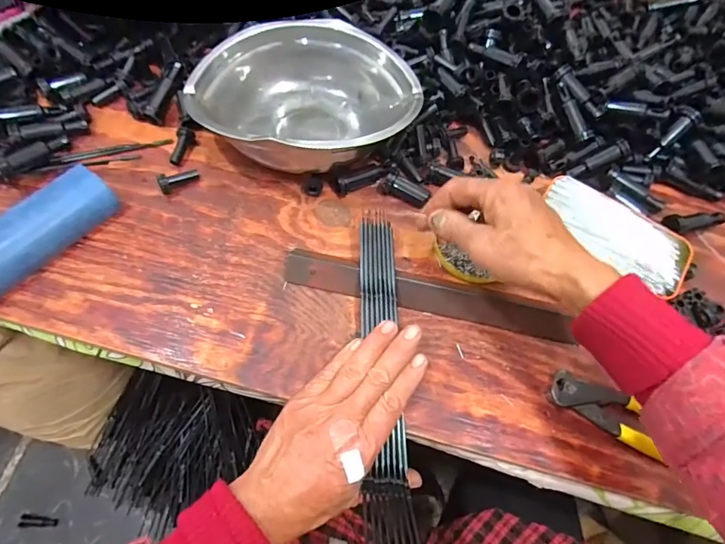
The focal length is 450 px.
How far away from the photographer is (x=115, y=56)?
0.479 meters

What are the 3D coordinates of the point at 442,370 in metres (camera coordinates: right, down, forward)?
(0.068, 0.084, 0.382)

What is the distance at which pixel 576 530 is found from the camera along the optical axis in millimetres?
505

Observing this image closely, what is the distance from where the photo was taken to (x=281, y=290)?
402 mm

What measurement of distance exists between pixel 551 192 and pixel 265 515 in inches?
15.10

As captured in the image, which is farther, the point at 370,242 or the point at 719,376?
the point at 370,242

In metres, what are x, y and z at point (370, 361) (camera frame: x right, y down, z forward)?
(0.006, 0.071, 0.355)

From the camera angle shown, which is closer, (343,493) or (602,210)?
(343,493)

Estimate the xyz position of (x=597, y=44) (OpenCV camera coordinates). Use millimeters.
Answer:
(282, -273, 538)

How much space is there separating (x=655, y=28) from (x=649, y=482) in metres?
0.556

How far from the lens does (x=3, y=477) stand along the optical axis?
0.979 m

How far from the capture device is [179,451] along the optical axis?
34.83 inches

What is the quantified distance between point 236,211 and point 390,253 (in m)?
0.158

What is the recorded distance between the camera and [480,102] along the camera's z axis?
48.5cm

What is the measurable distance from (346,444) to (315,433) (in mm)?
24

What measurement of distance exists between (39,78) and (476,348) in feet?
1.667

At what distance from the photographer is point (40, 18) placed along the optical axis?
1.597 ft

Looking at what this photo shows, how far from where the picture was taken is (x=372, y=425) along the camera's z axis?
33.4 centimetres

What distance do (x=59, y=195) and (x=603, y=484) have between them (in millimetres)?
515

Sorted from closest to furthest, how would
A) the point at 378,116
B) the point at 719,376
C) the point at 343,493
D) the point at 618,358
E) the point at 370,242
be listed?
the point at 719,376, the point at 618,358, the point at 343,493, the point at 370,242, the point at 378,116

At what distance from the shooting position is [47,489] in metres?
0.971

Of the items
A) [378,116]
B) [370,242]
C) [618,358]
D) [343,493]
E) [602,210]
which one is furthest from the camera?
[378,116]

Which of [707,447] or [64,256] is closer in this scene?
[707,447]
